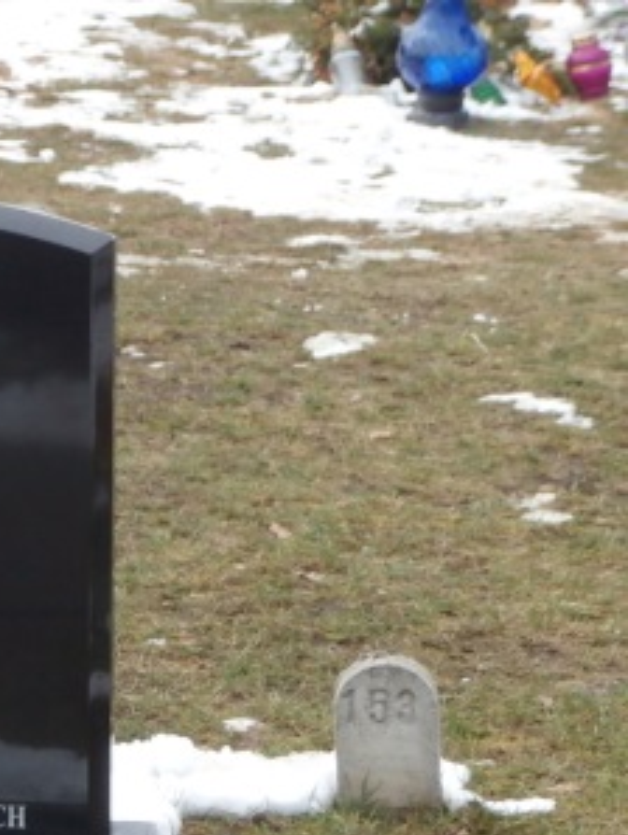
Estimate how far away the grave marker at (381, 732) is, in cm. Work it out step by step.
Edge pixels: (389, 654), (390, 811)
Actual span across the view ≈ 19.4 cm
Span in the image = sqrt((390 - 389)^2 + (811 - 654)^2) = 157 px
Focal length ≈ 4450 px
Depth = focal length * actual span / span in the image = 4450 * 19.4 / 157 = 549.9 cm
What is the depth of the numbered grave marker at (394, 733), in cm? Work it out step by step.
Edge pixels: (388, 655), (388, 810)
Actual span across the view ≈ 19.2 cm
Span in the image = 810 - 655 = 155 px
Depth = focal length * actual span / span in the image = 4450 * 19.2 / 155 = 551.2 cm
